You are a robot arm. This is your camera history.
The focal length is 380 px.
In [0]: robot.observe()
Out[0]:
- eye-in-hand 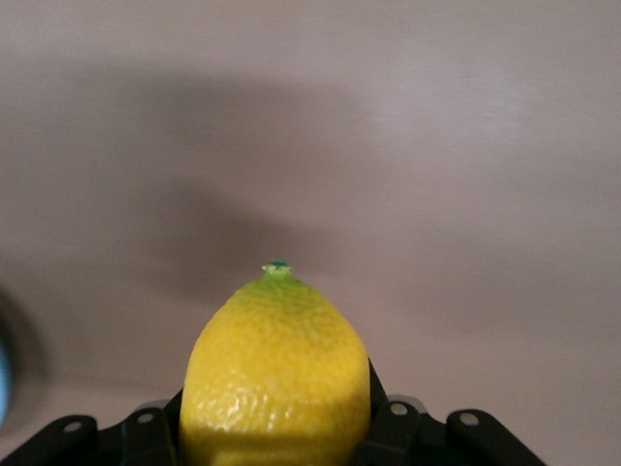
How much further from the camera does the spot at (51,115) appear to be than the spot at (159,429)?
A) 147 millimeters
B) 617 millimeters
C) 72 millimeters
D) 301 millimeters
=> A
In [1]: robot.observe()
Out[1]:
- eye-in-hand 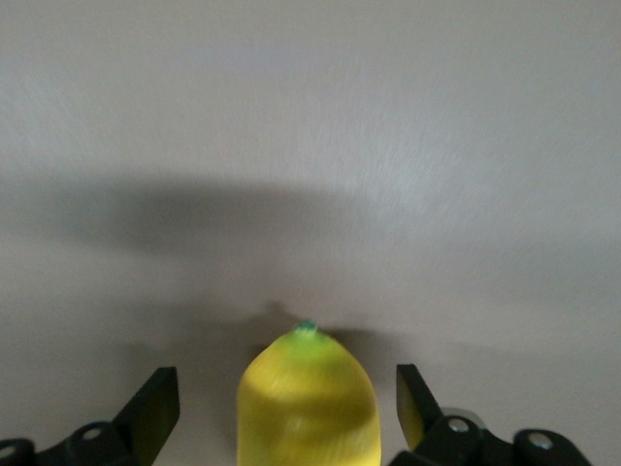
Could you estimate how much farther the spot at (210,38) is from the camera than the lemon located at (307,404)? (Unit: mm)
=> 27 millimeters.
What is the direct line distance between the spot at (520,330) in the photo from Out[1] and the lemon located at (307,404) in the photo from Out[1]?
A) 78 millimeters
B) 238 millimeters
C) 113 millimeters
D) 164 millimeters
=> C
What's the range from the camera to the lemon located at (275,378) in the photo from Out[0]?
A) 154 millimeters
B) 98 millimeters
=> B
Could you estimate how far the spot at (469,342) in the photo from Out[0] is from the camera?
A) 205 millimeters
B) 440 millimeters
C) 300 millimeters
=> C
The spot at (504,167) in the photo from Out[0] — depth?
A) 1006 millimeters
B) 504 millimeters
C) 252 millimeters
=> C
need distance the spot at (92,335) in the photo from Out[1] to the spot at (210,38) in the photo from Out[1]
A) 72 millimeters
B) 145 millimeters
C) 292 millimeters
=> B
